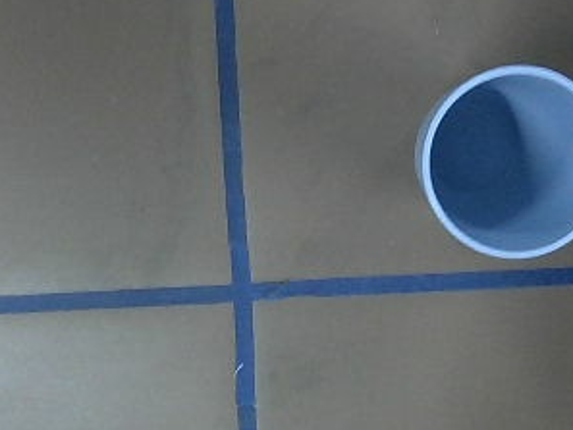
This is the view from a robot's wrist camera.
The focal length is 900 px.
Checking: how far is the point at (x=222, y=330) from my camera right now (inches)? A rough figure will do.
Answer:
19
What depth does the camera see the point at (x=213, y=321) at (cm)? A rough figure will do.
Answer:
48
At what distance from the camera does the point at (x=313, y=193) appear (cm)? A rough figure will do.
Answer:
47
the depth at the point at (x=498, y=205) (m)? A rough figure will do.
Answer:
0.45
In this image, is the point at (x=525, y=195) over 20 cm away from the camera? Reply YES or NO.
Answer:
YES.
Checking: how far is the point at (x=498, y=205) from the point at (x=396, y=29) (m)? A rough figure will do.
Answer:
0.10
